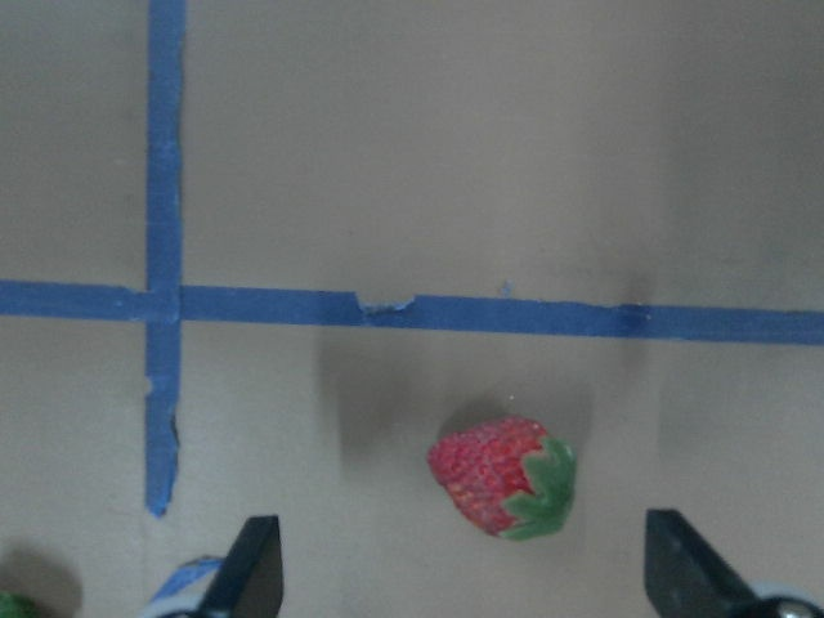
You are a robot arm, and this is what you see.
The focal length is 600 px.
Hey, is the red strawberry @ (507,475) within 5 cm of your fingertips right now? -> yes
